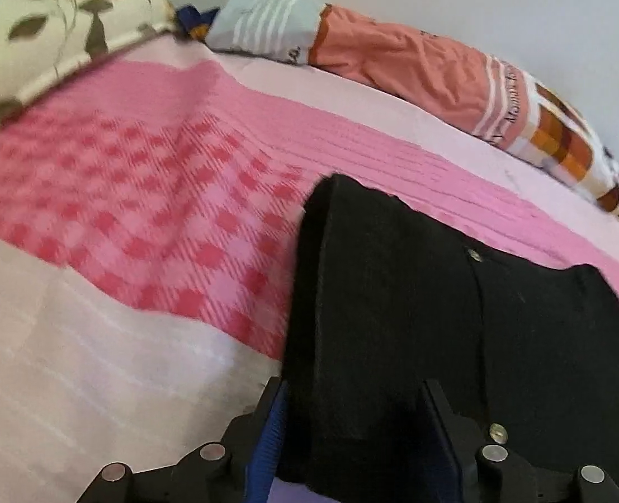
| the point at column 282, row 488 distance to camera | 11.2 cm |
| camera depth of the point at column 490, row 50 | 52.2 cm |
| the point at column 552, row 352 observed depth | 17.6 cm |
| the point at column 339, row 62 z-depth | 46.4 cm |
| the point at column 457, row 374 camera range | 14.1 cm |
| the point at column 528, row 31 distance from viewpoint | 47.0 cm |
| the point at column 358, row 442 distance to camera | 9.9 cm |
